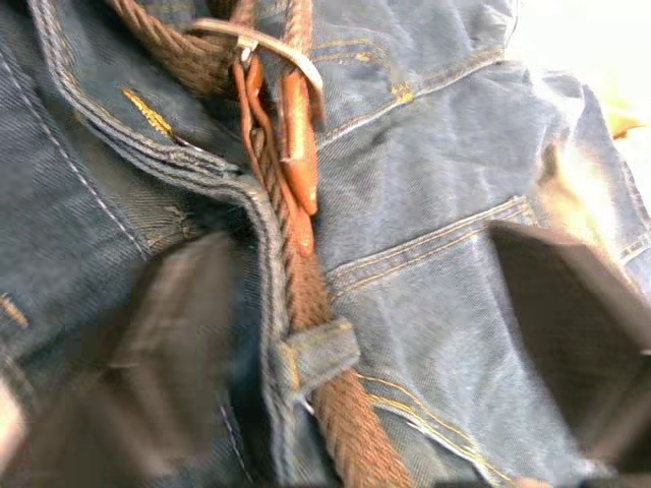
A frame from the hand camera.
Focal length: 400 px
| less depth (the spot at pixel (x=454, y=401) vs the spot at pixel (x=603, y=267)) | the spot at pixel (x=603, y=267) |
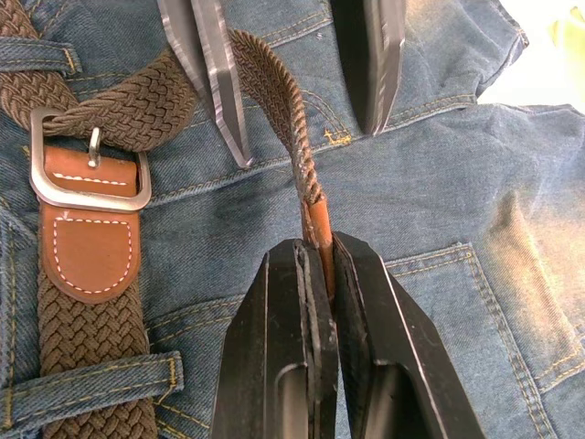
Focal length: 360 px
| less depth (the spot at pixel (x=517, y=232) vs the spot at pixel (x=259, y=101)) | the spot at pixel (x=259, y=101) |
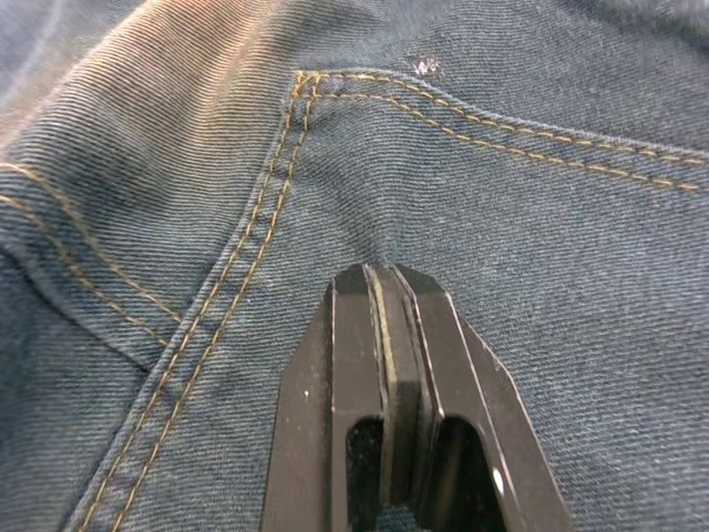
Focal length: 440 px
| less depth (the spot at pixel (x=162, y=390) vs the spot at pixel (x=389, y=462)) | the spot at pixel (x=389, y=462) |
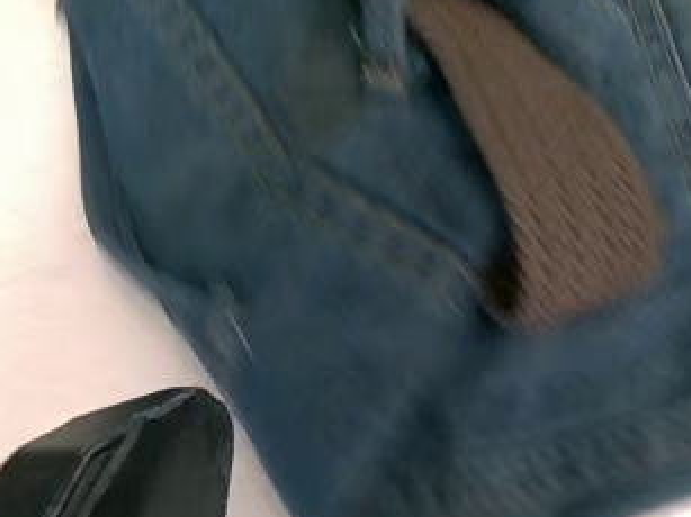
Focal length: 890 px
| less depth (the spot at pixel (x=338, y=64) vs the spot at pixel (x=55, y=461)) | the spot at pixel (x=55, y=461) |
